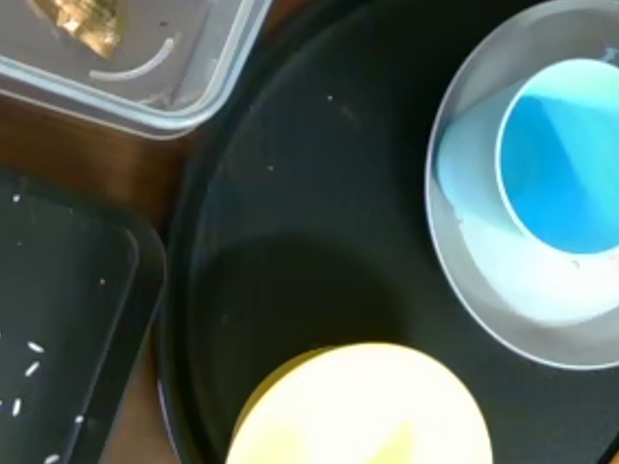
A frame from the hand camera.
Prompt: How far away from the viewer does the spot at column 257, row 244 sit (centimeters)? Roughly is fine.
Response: Approximately 33 centimeters.

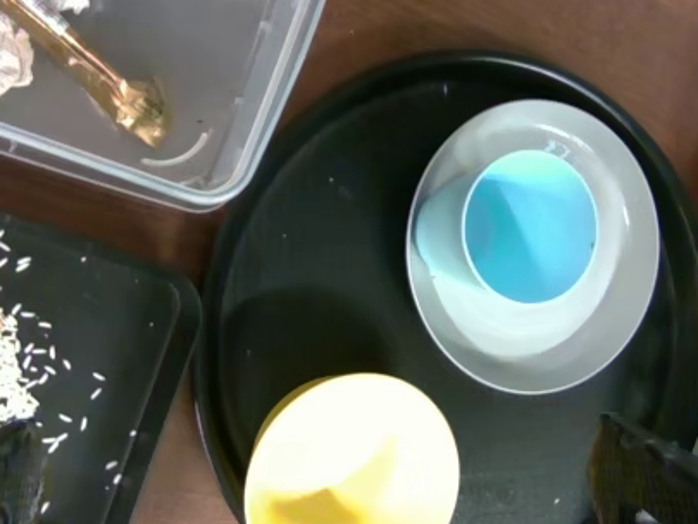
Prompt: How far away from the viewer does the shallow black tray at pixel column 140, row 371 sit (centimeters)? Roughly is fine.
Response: Approximately 31 centimeters.

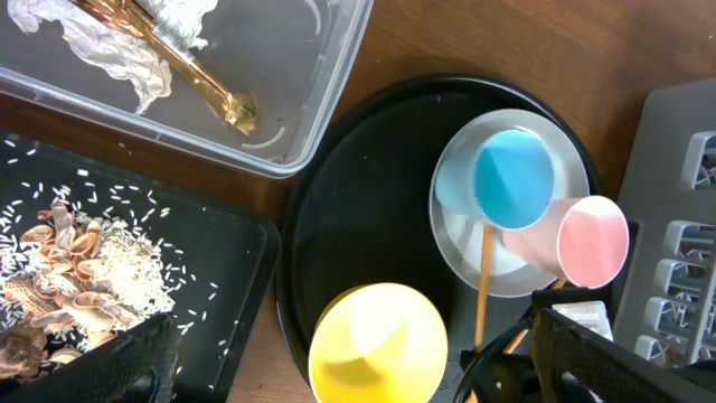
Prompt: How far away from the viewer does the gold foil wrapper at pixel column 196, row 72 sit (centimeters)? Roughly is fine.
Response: Approximately 26 centimeters.

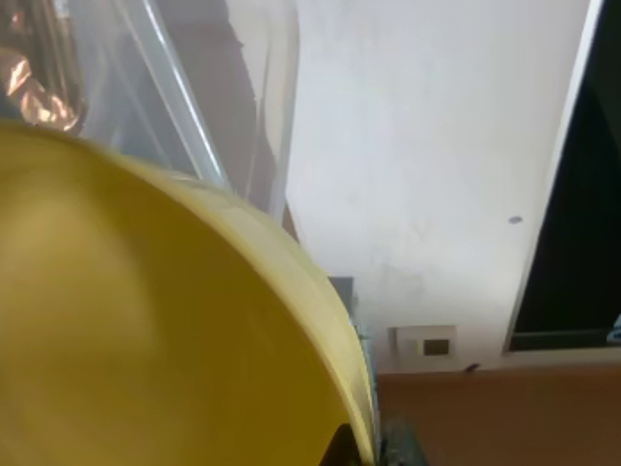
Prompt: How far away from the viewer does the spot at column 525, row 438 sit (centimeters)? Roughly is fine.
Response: Approximately 120 centimeters.

